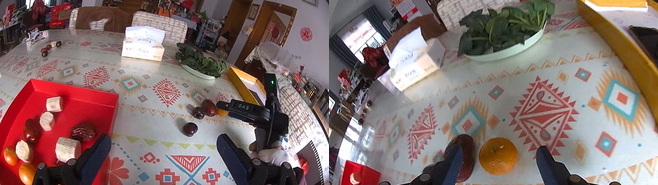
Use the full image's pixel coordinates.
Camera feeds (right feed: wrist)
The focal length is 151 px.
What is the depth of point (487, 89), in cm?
20.8
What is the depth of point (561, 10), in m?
0.27
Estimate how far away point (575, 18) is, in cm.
23.7
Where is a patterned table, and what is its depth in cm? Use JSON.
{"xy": [550, 77], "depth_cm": 17.6}
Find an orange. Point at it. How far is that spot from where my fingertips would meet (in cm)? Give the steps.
Where the fingertips would meet: pixel (500, 150), depth ≈ 12.9 cm
Orange: pixel (498, 156), depth ≈ 11.4 cm
Forward = object depth - fingertip depth = 11.4 - 12.9 = -1.5 cm
Right of the fingertips ≈ -0.1 cm
Down from the fingertips ≈ 0.1 cm
Distance = √(forward² + right² + down²) = √((-1.5)² + (-0.1)² + 0.1²) = 1.5 cm
